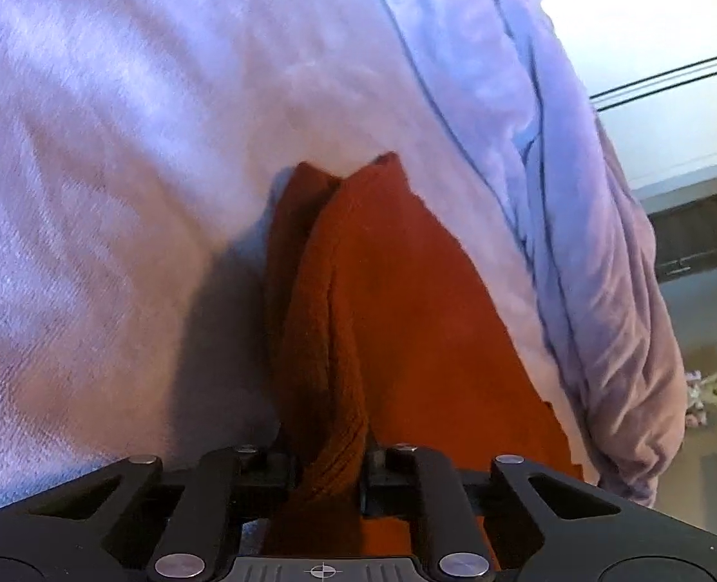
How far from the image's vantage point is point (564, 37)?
5.426ft

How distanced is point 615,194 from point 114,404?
2.008 ft

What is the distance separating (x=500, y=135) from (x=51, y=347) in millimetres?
454

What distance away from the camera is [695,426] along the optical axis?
1868 mm

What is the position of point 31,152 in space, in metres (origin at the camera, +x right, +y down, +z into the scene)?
(-0.091, -0.041, 0.109)

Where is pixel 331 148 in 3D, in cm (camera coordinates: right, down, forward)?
(-1.3, -7.4, 24.4)

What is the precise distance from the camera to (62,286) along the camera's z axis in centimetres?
11.0

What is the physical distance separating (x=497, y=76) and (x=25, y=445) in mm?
480

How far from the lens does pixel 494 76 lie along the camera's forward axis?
1.426ft

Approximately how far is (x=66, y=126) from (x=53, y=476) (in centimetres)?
10.0

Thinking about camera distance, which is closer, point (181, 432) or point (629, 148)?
point (181, 432)

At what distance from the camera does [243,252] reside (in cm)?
17.3

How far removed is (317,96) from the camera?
0.249 metres

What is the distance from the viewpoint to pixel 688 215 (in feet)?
10.415

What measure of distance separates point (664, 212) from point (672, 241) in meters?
0.422

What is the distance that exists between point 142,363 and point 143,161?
0.067m

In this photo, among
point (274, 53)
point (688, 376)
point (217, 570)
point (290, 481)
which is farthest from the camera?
point (688, 376)

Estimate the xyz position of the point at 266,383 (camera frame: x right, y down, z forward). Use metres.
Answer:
(-0.032, 0.032, 0.165)

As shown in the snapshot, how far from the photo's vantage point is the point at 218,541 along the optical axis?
64mm

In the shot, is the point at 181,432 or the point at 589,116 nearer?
the point at 181,432

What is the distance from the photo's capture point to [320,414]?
4.87 inches

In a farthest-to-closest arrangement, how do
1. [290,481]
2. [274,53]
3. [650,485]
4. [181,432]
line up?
1. [650,485]
2. [274,53]
3. [181,432]
4. [290,481]

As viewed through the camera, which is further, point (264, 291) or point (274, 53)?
point (274, 53)
